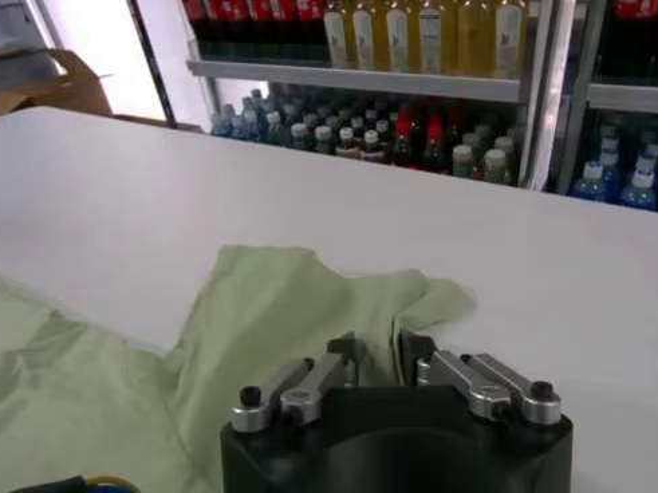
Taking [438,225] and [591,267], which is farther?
[438,225]

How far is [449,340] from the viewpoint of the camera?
0.726 ft

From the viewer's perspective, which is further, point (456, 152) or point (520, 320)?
point (456, 152)

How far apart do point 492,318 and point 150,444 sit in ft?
0.572

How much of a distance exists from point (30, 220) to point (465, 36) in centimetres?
73.8

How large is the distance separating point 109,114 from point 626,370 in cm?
293.5

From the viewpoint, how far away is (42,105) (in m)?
2.504

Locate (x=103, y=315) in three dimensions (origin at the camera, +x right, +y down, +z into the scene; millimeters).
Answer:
(-136, 42, 283)

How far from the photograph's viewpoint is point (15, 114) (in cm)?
69.5

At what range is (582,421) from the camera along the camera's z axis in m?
0.175

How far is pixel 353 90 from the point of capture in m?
1.251

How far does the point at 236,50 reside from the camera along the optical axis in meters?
1.137

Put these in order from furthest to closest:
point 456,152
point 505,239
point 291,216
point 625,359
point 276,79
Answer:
point 276,79
point 456,152
point 291,216
point 505,239
point 625,359

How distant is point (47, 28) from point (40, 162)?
9.242ft

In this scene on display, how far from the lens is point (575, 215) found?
29.0 cm

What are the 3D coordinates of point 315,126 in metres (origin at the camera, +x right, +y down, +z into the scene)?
(-0.032, -0.312, 1.169)

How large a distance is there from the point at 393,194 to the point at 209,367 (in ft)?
0.640

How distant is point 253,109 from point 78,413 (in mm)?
1216

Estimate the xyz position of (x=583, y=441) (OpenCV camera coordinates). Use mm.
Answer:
(103, 79, 169)

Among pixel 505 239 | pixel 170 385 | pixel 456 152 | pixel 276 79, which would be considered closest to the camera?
pixel 170 385

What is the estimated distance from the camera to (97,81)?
8.584 feet

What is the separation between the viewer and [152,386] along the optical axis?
228 millimetres
